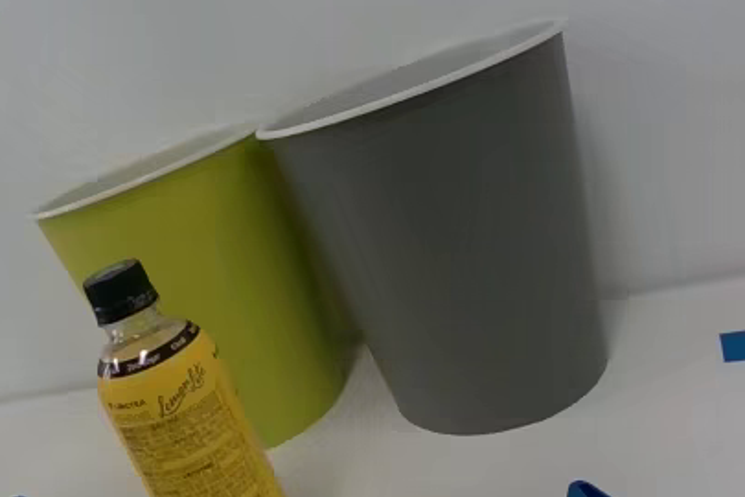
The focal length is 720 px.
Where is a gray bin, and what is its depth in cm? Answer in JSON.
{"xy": [458, 223], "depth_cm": 41.1}
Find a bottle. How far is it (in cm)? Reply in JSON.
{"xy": [170, 396], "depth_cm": 33.6}
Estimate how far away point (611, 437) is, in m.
0.43
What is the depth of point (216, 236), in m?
0.49
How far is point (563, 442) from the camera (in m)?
0.44
